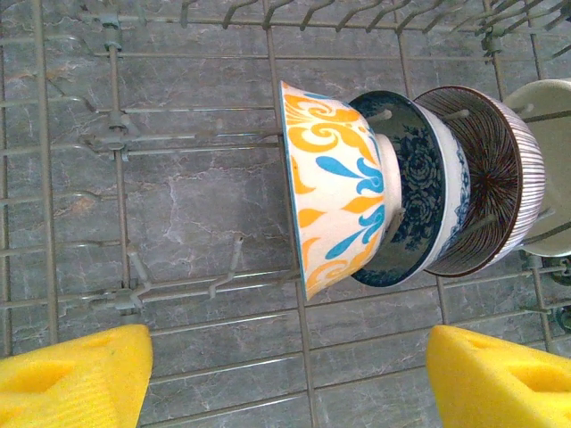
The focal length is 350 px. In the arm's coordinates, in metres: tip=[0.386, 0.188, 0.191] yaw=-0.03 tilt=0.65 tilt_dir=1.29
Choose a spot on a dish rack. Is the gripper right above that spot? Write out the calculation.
Dish rack: at (131, 15)
Where the gripper would land: (248, 296)
Offset right in the picture ≈ -0.096 m
Offset up in the picture ≈ 0.216 m
Picture right, in the arm's axes = (cos(yaw), sin(yaw)) = (cos(-0.03), sin(-0.03)) = (1.000, -0.030)
Picture up, in the arm's axes = (-sin(yaw), cos(yaw)) = (0.030, 1.000)
Move = offset right × picture right + offset up × picture up = -0.096 × (1.000, -0.030) + 0.216 × (0.030, 1.000) = (-0.090, 0.219) m
Target = tip + move = (0.386, 0.188) + (-0.090, 0.219) = (0.296, 0.407) m
Distance to move = √((-0.090)² + 0.219²) = 0.237 m
Lined up (within 0.02 m)? 0.237 ≥ 0.02, so no
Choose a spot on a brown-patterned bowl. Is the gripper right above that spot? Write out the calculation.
Brown-patterned bowl: at (498, 143)
Where the gripper would land: (248, 296)
Offset right in the picture ≈ 0.116 m
Offset up in the picture ≈ 0.082 m
Picture right, in the arm's axes = (cos(yaw), sin(yaw)) = (cos(-0.03), sin(-0.03)) = (1.000, -0.030)
Picture up, in the arm's axes = (-sin(yaw), cos(yaw)) = (0.030, 1.000)
Move = offset right × picture right + offset up × picture up = 0.116 × (1.000, -0.030) + 0.082 × (0.030, 1.000) = (0.118, 0.079) m
Target = tip + move = (0.386, 0.188) + (0.118, 0.079) = (0.504, 0.267) m
Distance to move = √(0.118² + 0.079²) = 0.142 m
Lined up (within 0.02 m)? 0.142 ≥ 0.02, so no
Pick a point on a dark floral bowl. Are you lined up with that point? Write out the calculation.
Dark floral bowl: at (434, 176)
Where the gripper would land: (248, 296)
Offset right in the picture ≈ 0.079 m
Offset up in the picture ≈ 0.062 m
Picture right, in the arm's axes = (cos(yaw), sin(yaw)) = (cos(-0.03), sin(-0.03)) = (1.000, -0.030)
Picture up, in the arm's axes = (-sin(yaw), cos(yaw)) = (0.030, 1.000)
Move = offset right × picture right + offset up × picture up = 0.079 × (1.000, -0.030) + 0.062 × (0.030, 1.000) = (0.081, 0.060) m
Target = tip + move = (0.386, 0.188) + (0.081, 0.060) = (0.467, 0.248) m
Distance to move = √(0.081² + 0.060²) = 0.101 m
Lined up (within 0.02 m)? 0.101 ≥ 0.02, so no
